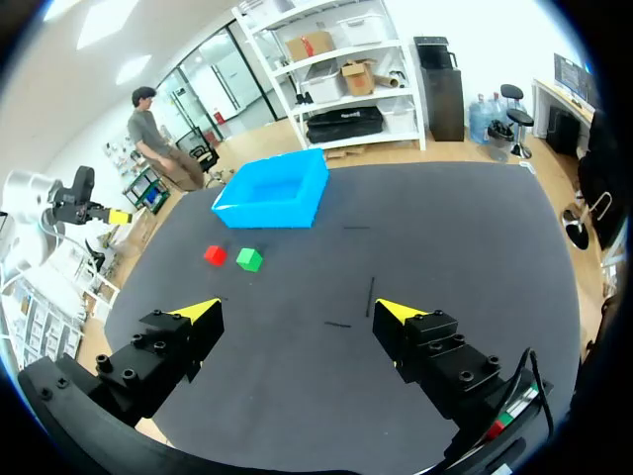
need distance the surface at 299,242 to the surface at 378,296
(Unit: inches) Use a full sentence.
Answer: Between the surface at 299,242 and the surface at 378,296, the distance is 6.7 inches.
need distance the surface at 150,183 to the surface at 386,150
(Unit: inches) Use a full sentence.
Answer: Between the surface at 150,183 and the surface at 386,150, the distance is 171.3 inches.
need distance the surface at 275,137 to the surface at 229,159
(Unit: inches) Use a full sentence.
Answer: Between the surface at 275,137 and the surface at 229,159, the distance is 30.6 inches.
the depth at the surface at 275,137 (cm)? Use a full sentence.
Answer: Relative to the camera, the surface at 275,137 sits at a depth of 284.1 centimetres.
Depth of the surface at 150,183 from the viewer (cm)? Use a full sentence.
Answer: Relative to the camera, the surface at 150,183 sits at a depth of 345.2 centimetres.
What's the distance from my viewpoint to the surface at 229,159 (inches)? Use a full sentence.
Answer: The camera sees the surface at 229,159 at a depth of 115.8 inches.
